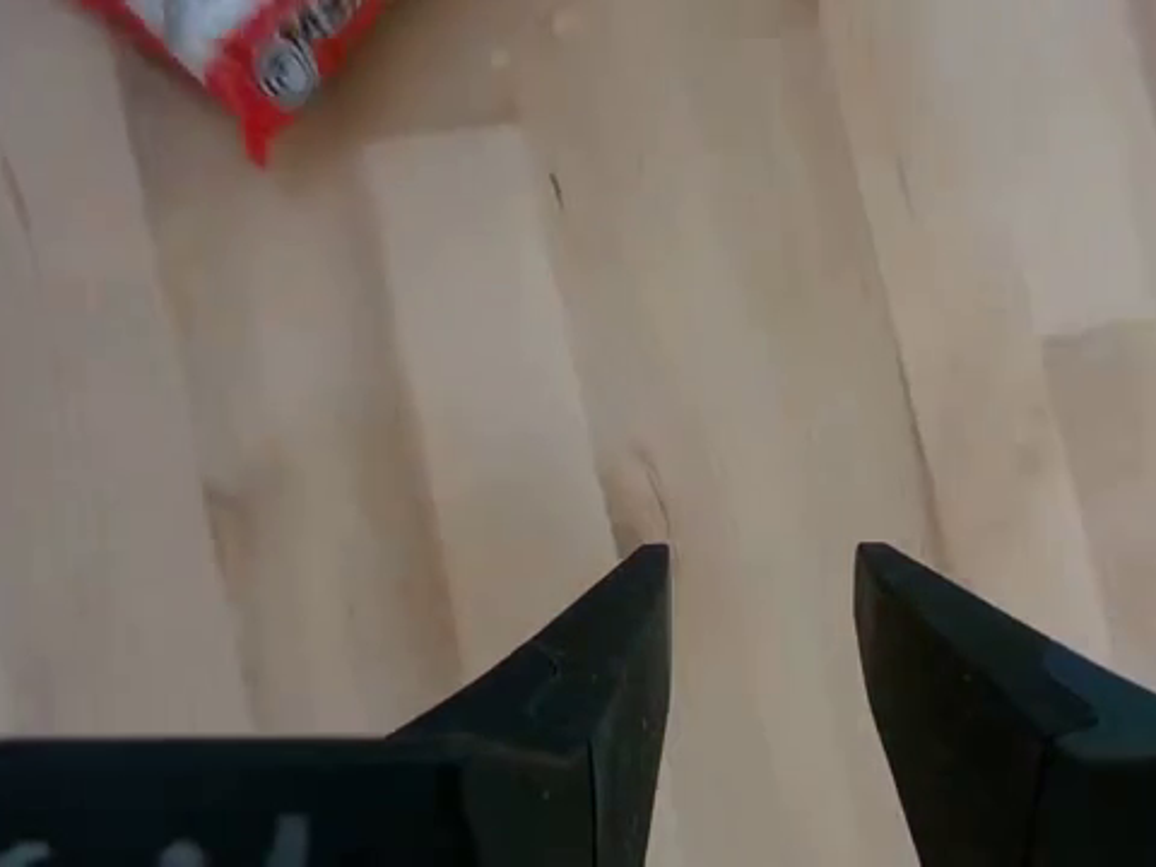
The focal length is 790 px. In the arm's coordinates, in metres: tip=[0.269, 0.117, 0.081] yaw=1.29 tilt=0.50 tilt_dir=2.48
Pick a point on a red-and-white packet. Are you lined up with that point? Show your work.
Red-and-white packet: at (261, 49)
Going straight down, the gripper lands at: (660, 548)
Error right in the image ≈ -0.098 m
Error up in the image ≈ 0.114 m
Image right, in the arm's axes = (cos(yaw), sin(yaw)) = (cos(1.29), sin(1.29)) = (0.277, 0.961)
Image up, in the arm's axes = (-sin(yaw), cos(yaw)) = (-0.961, 0.277)
Move = error right · image right + error up · image up = -0.098 · (0.277, 0.961) + 0.114 · (-0.961, 0.277) = (-0.137, -0.063) m
Target = tip + move = (0.269, 0.117) + (-0.137, -0.063) = (0.132, 0.054) m
Distance to move = √((-0.137)² + (-0.063)²) = 0.151 m
Lined up (within 0.02 m)? 0.151 ≥ 0.02, so no
